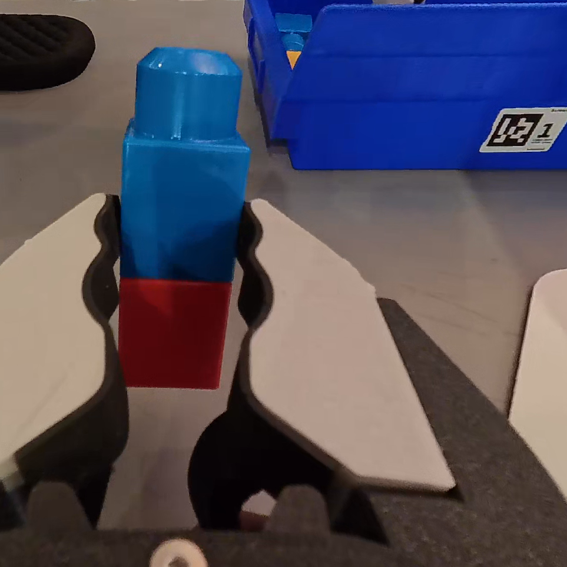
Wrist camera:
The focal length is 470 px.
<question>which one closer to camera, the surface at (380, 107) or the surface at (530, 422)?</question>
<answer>The surface at (530, 422) is in front.</answer>
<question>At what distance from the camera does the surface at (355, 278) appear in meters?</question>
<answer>Estimated at 0.103 m.</answer>
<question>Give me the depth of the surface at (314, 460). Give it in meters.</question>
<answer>Around 0.069 m.</answer>
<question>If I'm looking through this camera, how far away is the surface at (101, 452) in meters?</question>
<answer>0.070 m from the camera.</answer>
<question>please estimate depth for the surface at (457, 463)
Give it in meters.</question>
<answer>Maybe 0.073 m.</answer>
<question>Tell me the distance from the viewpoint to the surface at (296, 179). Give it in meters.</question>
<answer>Roughly 0.302 m from the viewpoint.</answer>
